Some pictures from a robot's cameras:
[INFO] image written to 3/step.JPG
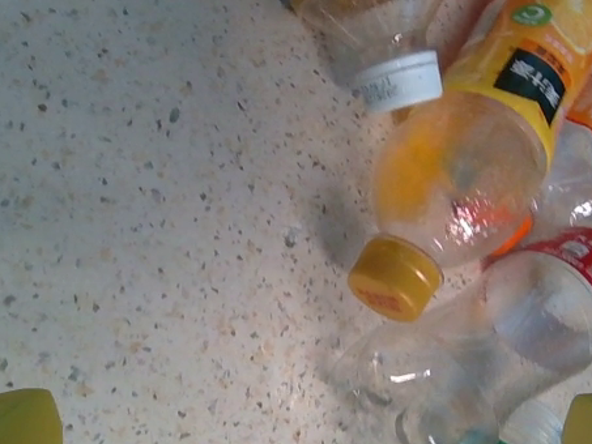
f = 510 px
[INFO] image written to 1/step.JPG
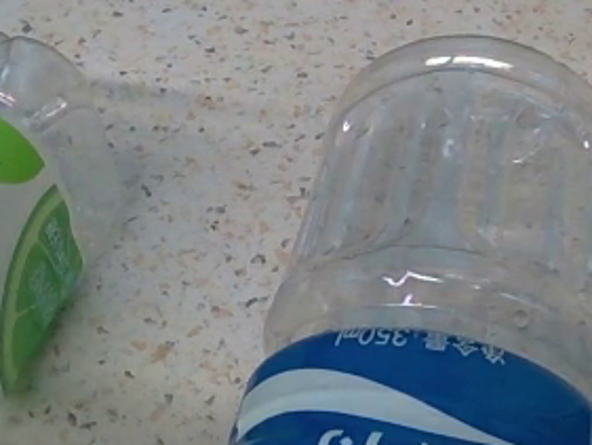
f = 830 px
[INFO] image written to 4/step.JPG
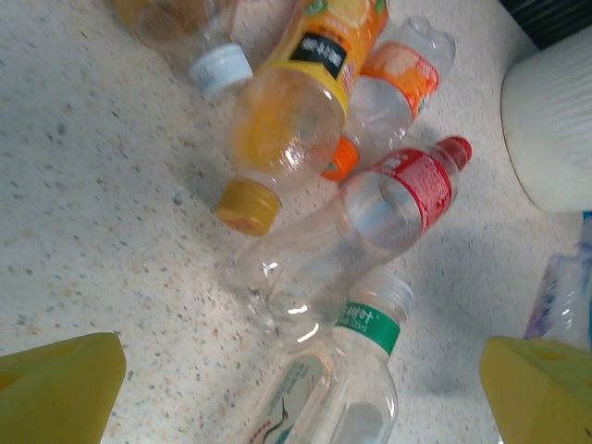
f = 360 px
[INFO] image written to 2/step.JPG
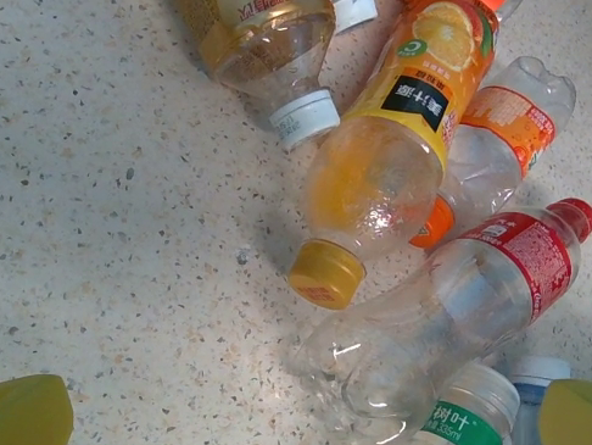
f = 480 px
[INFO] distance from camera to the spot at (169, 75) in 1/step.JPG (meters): 0.253
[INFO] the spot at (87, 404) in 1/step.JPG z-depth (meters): 0.183
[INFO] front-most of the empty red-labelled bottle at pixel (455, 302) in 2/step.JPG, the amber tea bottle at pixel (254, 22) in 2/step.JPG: amber tea bottle
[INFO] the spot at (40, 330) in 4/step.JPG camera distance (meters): 0.157
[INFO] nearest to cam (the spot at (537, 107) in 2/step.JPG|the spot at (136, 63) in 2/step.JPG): spot at (136, 63) in 2/step.JPG
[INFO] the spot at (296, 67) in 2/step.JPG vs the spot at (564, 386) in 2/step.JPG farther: spot at (296, 67) in 2/step.JPG
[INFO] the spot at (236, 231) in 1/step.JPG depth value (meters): 0.213
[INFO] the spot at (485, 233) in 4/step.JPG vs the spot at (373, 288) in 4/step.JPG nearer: spot at (373, 288) in 4/step.JPG
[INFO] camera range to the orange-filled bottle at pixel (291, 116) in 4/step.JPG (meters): 0.181
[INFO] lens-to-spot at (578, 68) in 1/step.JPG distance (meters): 0.249
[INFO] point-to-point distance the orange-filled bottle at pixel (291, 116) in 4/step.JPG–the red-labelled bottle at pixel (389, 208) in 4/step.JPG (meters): 0.082
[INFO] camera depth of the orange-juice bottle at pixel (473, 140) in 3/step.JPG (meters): 0.186
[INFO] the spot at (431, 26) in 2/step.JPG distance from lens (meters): 0.259
